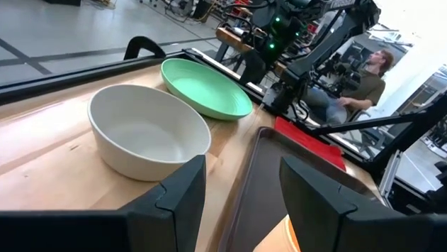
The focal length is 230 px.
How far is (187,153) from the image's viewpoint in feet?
1.233

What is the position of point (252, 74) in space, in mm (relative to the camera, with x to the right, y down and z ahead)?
(76, -138, 612)

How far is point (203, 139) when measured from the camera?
35.7cm

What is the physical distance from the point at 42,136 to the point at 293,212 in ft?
1.077

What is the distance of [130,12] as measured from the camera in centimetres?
428.3

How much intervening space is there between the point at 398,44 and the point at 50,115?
543.4 centimetres

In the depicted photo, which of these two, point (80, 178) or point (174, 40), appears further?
point (174, 40)

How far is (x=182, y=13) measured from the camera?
17.695ft

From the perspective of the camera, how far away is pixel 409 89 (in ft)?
14.013

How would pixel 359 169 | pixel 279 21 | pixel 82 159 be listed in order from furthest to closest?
1. pixel 359 169
2. pixel 279 21
3. pixel 82 159

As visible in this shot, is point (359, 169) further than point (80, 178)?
Yes

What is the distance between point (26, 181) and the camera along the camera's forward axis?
0.241 meters

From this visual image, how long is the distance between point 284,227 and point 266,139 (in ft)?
1.137

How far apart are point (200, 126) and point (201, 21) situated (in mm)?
5834

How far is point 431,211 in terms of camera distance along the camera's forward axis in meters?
0.718

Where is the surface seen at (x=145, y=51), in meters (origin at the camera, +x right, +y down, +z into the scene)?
(-0.228, -0.218, 0.673)

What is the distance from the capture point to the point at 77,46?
2437mm

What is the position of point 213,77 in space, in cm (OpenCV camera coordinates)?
(-3.0, -14.5, 69.5)

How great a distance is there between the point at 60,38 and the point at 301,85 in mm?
2720

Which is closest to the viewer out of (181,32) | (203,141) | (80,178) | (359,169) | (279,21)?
(80,178)

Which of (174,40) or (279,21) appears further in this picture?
(174,40)

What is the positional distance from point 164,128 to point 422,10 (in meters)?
5.368

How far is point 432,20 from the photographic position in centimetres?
389.4
